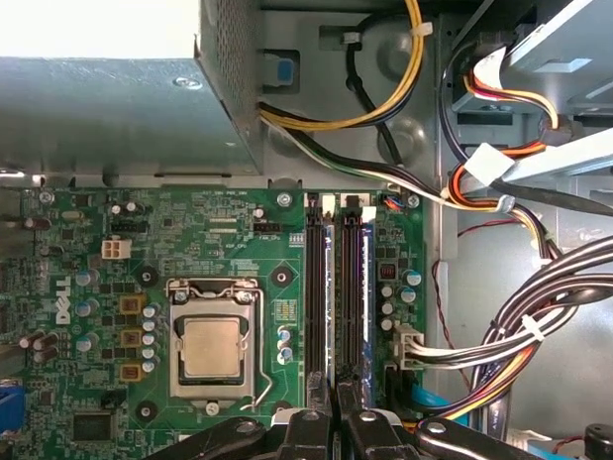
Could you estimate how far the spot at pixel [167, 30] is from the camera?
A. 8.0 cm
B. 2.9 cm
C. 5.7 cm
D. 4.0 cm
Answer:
A
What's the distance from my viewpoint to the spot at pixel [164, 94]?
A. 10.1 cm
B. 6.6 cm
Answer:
A
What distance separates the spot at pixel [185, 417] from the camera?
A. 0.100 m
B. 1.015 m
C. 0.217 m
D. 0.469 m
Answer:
C
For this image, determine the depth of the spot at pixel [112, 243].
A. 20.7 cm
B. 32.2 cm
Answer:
A
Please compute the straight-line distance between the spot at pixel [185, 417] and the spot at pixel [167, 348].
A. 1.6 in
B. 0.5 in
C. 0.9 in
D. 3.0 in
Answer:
A
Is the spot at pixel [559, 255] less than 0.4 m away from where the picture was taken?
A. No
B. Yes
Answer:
B
